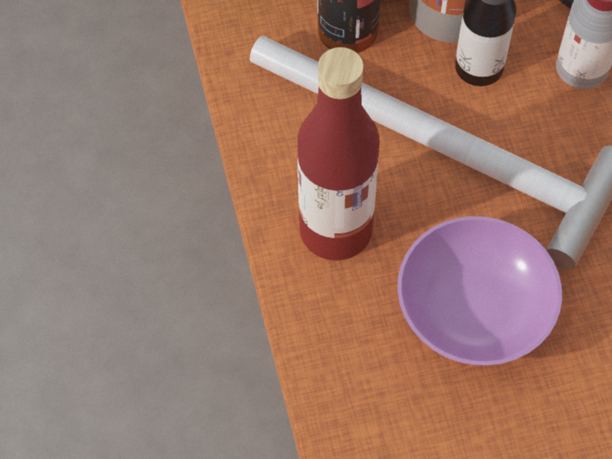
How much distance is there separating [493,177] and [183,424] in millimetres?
812

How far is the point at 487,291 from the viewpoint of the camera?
105.0cm

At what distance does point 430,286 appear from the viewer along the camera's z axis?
1049mm

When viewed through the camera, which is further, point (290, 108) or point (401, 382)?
point (290, 108)

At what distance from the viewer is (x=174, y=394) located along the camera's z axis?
1792 mm

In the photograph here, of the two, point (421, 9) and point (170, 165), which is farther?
point (170, 165)

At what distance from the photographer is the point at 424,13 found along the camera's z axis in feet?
3.766

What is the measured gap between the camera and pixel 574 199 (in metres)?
1.065

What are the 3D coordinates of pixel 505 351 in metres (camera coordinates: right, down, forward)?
(0.153, 0.094, 1.015)

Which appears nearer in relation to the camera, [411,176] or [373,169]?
[373,169]

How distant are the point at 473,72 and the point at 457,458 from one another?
33.8 cm

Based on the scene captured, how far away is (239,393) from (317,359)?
0.780 meters

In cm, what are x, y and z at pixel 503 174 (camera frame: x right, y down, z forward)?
(16.2, -4.5, 108.2)

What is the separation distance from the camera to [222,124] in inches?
44.45

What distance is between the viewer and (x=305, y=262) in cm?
106.7

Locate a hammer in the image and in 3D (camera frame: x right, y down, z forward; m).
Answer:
(473, 154), at (0.138, -0.062, 1.087)

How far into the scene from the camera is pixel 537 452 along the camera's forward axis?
3.254ft

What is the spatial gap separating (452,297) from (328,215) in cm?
12.7
